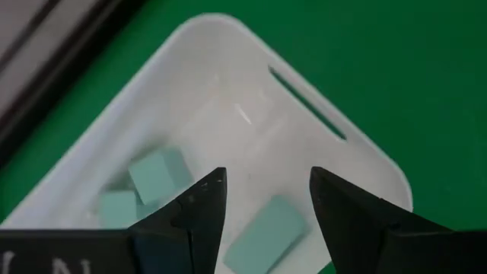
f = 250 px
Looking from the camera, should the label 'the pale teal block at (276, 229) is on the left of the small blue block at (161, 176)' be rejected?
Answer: yes
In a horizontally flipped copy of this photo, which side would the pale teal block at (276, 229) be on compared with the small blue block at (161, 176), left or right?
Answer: left
